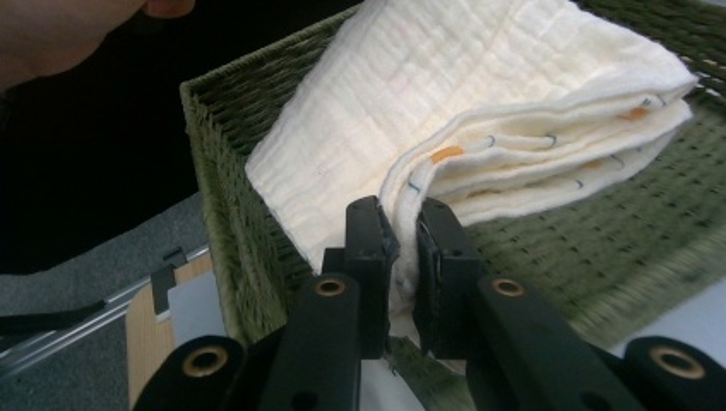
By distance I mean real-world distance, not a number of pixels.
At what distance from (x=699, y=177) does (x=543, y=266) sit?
13.3 centimetres

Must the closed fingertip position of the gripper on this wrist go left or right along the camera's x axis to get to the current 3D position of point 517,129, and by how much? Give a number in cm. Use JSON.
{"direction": "right", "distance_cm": 4.0}

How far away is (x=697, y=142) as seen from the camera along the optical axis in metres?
0.277

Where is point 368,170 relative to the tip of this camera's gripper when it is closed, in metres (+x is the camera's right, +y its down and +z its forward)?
(-0.006, -0.020, 0.037)

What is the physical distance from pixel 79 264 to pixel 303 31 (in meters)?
1.377

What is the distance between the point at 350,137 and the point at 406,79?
35 mm

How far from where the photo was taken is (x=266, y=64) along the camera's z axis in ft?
0.895

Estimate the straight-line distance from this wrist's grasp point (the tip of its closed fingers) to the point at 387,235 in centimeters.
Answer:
2.4

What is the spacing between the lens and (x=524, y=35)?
0.136m

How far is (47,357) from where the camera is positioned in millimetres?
1065

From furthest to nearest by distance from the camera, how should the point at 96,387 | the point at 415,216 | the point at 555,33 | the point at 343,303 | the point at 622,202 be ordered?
1. the point at 96,387
2. the point at 622,202
3. the point at 555,33
4. the point at 415,216
5. the point at 343,303

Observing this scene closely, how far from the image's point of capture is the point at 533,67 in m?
0.130

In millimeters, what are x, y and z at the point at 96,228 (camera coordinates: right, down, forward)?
(-744, 66, 1035)

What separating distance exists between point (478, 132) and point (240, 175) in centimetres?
22.1

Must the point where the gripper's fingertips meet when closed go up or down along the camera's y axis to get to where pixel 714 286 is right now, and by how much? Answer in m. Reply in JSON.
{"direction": "down", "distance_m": 0.041}

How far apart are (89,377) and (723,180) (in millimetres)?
1334

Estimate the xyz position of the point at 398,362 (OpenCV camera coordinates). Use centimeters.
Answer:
(2.0, 8.8, 20.8)

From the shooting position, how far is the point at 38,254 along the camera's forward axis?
1.004 meters

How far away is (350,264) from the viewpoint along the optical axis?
3.06 inches

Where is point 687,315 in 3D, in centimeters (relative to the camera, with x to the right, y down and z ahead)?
(18.5, 6.3, 21.1)

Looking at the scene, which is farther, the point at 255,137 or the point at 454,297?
the point at 255,137

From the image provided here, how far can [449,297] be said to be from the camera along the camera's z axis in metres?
0.076

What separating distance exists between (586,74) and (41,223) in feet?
3.978

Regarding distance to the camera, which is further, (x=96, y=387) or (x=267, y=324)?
(x=96, y=387)

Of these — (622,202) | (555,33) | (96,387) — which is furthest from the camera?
(96,387)

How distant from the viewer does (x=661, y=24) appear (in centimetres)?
30.9
